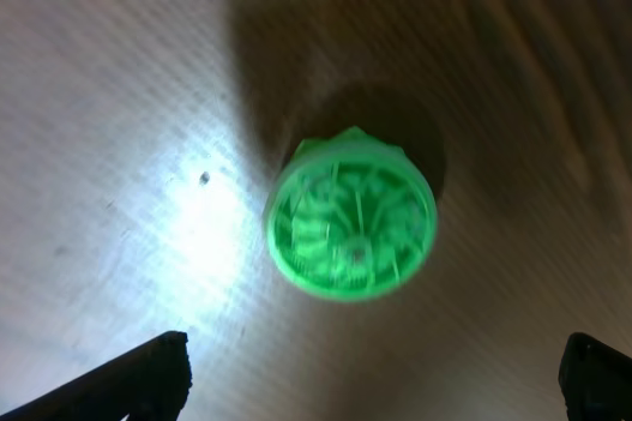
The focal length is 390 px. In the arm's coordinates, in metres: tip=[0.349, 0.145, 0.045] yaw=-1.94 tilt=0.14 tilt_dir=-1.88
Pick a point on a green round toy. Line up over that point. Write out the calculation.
Green round toy: pixel (349, 215)
Going straight down, the gripper lands at: (353, 280)
Error right in the image ≈ 0.000 m
Error up in the image ≈ 0.023 m
Image right, in the arm's axes = (cos(yaw), sin(yaw)) = (cos(-1.94), sin(-1.94)) = (-0.361, -0.933)
Image up, in the arm's axes = (-sin(yaw), cos(yaw)) = (0.933, -0.361)
Move = error right × image right + error up × image up = 0.000 × (-0.361, -0.933) + 0.023 × (0.933, -0.361) = (0.021, -0.008) m
Target = tip + move = (0.349, 0.145) + (0.021, -0.008) = (0.370, 0.137) m
Distance to move = √(0.021² + (-0.008)²) = 0.022 m
Lined up already (within 0.02 m)? 0.022 ≥ 0.02, so no
